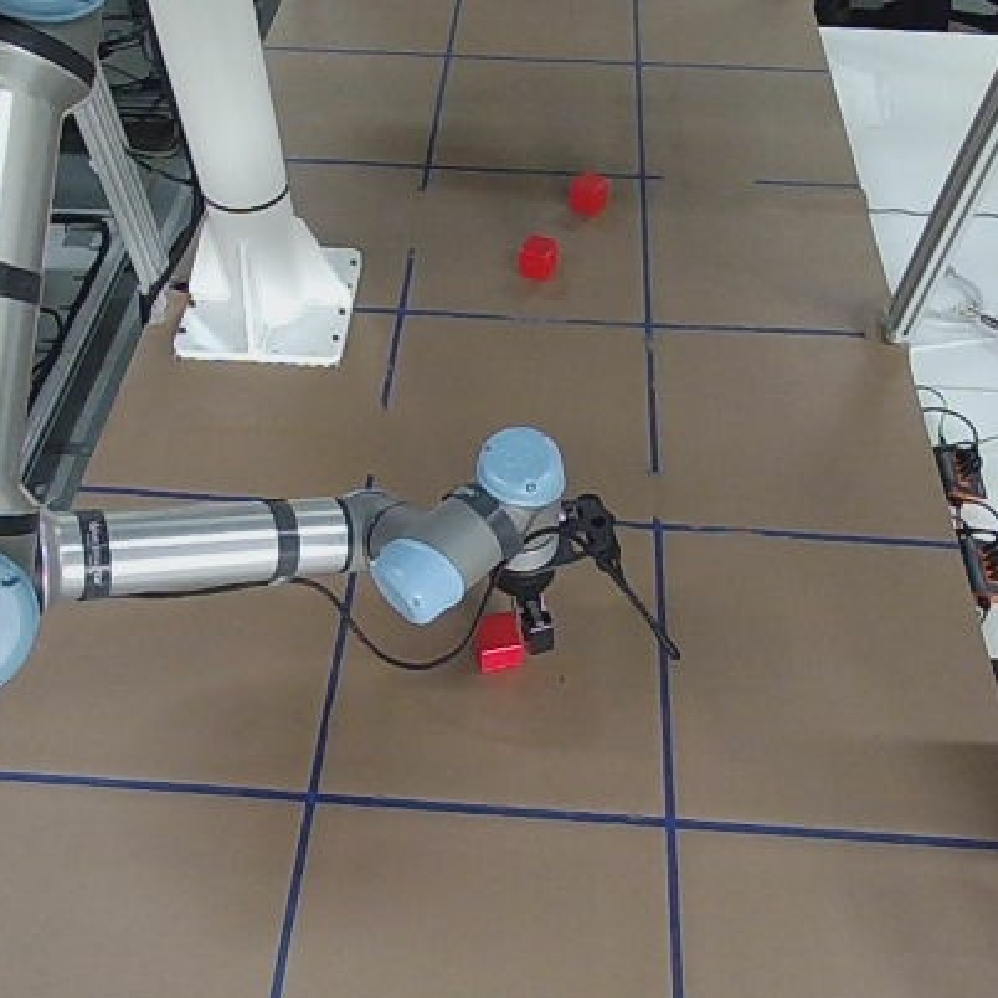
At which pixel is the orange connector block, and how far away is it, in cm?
(959, 460), 138.6 cm
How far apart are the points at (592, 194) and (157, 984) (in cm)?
136.4
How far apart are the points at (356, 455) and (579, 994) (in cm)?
75.1
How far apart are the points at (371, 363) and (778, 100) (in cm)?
108.8
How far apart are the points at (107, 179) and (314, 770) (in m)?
0.87
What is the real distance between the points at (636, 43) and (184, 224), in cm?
114.7
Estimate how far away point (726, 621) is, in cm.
115.3
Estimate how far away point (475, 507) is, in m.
0.80
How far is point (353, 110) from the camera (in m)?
1.82
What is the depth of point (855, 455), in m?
1.31
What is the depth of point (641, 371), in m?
1.40
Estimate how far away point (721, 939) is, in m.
0.94
